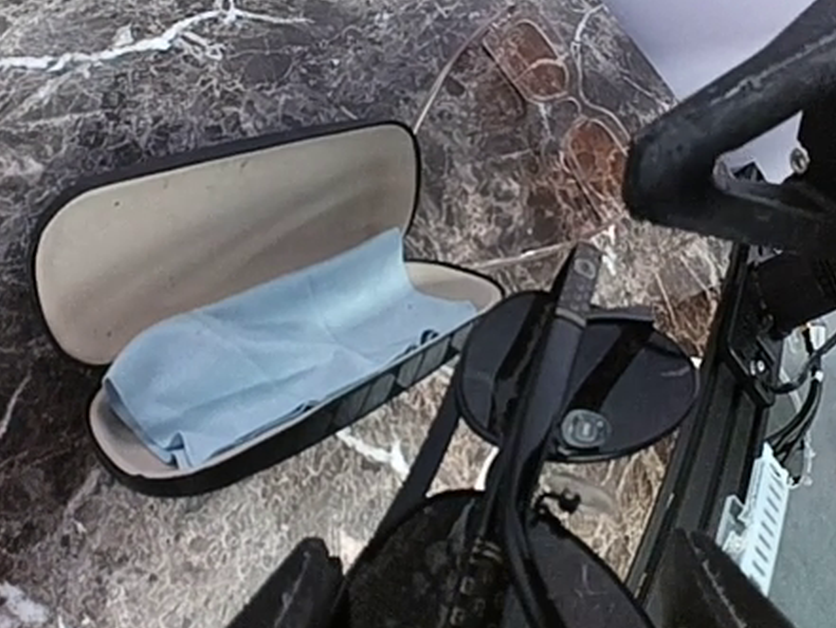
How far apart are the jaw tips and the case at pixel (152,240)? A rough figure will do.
6 inches.
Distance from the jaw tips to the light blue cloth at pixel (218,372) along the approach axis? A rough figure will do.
3 inches.
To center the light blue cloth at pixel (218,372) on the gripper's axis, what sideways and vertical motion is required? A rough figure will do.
3 inches to the left and 1 inch down.
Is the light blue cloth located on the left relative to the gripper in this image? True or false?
True.
